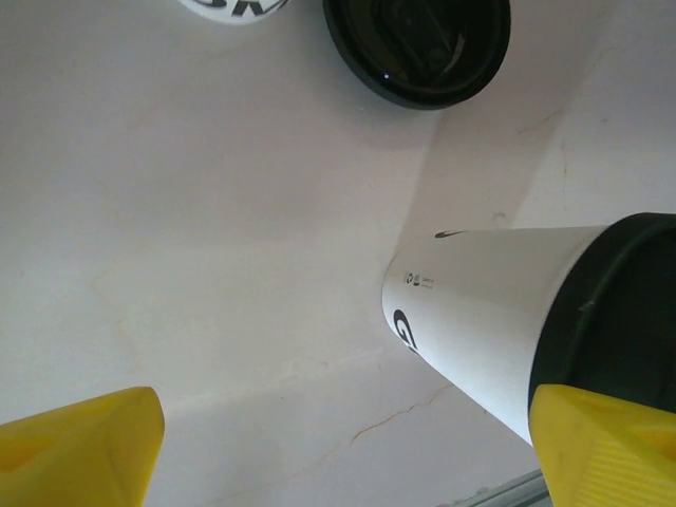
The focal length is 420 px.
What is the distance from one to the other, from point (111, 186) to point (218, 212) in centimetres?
4.1

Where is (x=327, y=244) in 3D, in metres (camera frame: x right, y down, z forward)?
(-0.005, -0.004, 0.198)

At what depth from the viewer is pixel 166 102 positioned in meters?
0.16

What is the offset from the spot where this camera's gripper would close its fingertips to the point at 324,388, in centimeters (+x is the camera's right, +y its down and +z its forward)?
(-0.8, 3.2, 11.2)

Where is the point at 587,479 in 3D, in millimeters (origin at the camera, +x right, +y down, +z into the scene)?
(45, 41, 74)

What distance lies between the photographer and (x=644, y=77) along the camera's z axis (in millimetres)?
272

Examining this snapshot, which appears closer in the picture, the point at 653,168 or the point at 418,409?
the point at 418,409

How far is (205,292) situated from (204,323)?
0.01 metres

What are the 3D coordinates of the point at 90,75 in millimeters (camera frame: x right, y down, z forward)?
(-93, -66, 154)

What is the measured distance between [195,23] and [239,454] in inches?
7.42

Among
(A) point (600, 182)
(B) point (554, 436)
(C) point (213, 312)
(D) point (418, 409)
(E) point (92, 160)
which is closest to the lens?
(B) point (554, 436)

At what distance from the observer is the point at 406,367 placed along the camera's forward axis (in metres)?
0.22

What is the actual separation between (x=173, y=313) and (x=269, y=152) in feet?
0.26

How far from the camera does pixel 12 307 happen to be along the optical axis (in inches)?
5.99

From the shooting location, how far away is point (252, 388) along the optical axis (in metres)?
0.19

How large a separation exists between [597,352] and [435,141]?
0.468ft

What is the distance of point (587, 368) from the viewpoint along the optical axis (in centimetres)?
9.9

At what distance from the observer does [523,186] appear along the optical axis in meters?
0.24

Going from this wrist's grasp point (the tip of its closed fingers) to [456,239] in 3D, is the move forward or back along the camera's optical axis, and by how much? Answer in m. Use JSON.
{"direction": "forward", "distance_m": 0.083}

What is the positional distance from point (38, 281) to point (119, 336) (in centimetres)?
3.6

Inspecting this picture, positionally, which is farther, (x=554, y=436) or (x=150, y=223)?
(x=150, y=223)

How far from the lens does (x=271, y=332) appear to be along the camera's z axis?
0.19 meters

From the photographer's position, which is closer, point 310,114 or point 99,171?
point 99,171

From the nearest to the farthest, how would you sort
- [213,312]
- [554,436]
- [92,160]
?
[554,436] → [92,160] → [213,312]

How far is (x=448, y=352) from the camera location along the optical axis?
0.15 m

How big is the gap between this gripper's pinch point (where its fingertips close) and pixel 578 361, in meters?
0.06

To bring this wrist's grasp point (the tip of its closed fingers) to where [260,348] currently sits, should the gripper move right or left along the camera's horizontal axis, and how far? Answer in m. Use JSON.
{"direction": "left", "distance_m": 0.038}
